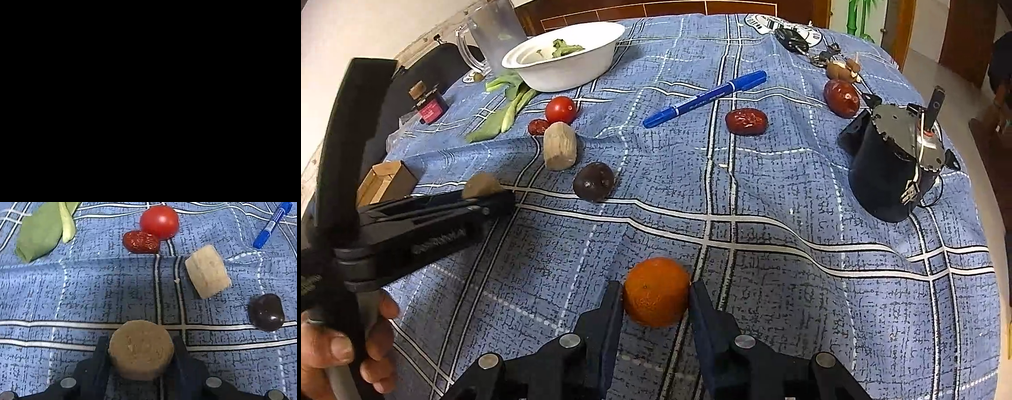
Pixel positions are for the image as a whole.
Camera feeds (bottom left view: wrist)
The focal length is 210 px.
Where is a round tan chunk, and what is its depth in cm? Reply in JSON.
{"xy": [141, 349], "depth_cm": 9.9}
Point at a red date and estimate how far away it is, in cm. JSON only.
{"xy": [141, 242], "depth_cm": 15.9}
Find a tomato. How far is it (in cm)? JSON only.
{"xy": [160, 221], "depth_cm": 16.0}
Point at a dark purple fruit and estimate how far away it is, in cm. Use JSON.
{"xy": [267, 312], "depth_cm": 12.4}
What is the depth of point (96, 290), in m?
0.148
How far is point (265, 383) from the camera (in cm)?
11.3
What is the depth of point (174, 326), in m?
0.135
